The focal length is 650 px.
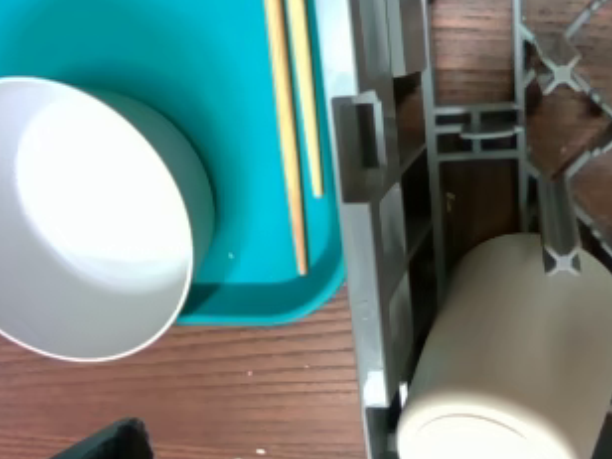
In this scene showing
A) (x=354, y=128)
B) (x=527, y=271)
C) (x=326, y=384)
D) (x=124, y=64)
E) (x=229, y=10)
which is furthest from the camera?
(x=326, y=384)

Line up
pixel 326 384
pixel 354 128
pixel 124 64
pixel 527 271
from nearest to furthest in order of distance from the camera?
pixel 354 128, pixel 527 271, pixel 124 64, pixel 326 384

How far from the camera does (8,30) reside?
12.26 inches

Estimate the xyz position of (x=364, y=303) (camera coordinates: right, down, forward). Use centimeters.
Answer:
(1.8, 2.1, 18.6)

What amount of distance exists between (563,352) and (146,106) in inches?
7.93

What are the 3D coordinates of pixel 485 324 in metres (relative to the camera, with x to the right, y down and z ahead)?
(0.057, 0.030, 0.198)

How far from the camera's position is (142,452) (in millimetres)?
100

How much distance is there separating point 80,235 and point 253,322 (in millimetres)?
96

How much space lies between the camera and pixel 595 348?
200mm

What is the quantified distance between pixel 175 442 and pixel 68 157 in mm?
160

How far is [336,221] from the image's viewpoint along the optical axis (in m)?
0.288

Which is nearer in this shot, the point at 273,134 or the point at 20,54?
the point at 273,134

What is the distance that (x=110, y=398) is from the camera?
0.371 metres

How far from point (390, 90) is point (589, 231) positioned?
0.372ft

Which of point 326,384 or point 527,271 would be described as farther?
point 326,384

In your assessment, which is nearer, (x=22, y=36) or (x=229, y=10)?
(x=229, y=10)

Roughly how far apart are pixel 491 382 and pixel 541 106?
0.403 ft

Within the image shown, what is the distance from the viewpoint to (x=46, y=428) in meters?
0.393

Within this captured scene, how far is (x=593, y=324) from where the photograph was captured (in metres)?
0.205

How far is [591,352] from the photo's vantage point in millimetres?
197

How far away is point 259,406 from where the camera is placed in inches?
13.47

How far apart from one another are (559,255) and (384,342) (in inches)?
2.29

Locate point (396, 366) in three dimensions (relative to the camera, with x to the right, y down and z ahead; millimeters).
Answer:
(29, 44, 205)
